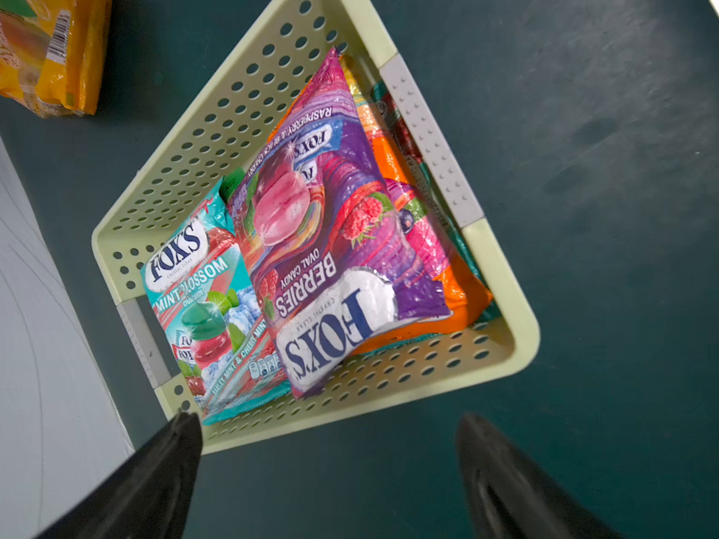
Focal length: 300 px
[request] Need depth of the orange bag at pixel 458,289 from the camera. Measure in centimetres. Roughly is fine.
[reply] 18
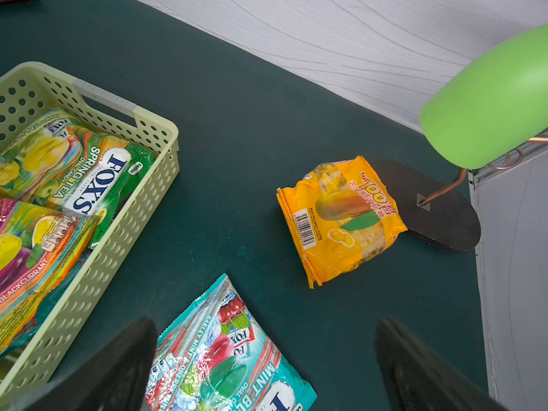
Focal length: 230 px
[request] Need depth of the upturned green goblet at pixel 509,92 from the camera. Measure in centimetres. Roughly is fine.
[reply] 19
